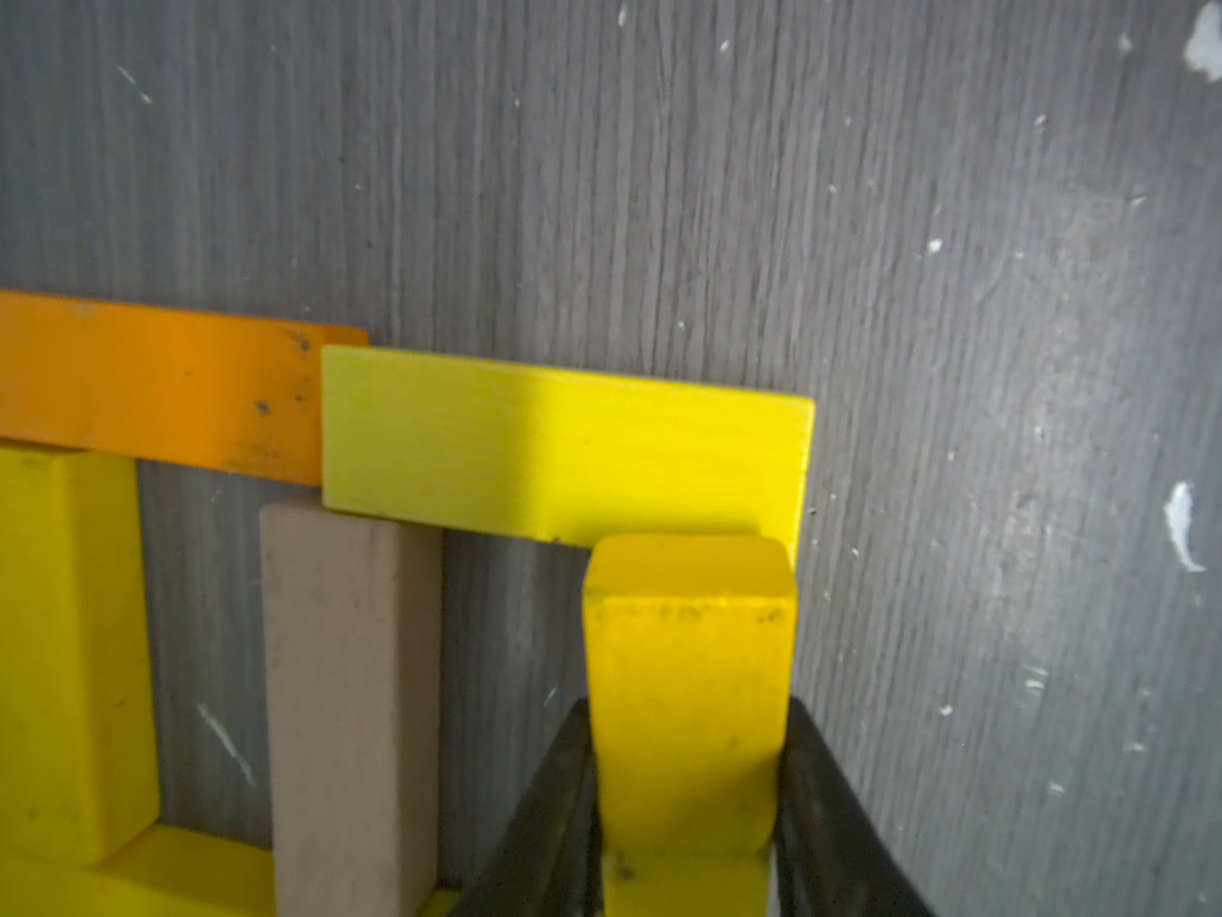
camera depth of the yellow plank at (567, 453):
8.9cm
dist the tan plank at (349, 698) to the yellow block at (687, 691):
7.2cm
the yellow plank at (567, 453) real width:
2.8cm
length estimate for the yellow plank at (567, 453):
8.8cm
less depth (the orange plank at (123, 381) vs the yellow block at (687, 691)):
The yellow block
